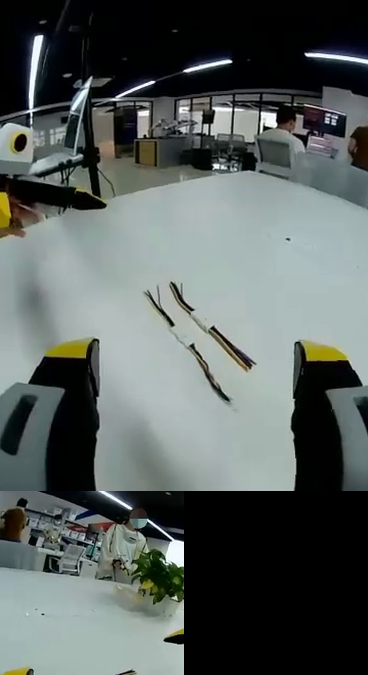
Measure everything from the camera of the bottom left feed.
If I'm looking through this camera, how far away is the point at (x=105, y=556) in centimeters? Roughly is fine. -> Looks like 157 centimeters.
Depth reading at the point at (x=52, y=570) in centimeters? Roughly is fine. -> 310 centimeters, roughly.
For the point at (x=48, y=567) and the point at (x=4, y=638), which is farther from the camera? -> The point at (x=48, y=567), it's more distant.
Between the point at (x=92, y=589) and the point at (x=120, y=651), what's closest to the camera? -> The point at (x=120, y=651), by the look of it.
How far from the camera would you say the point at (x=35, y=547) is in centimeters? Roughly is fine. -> Estimated at 104 centimeters.
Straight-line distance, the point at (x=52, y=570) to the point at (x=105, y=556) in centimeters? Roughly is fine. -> Roughly 178 centimeters.
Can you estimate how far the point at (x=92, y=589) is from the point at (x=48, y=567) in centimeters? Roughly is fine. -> ~235 centimeters
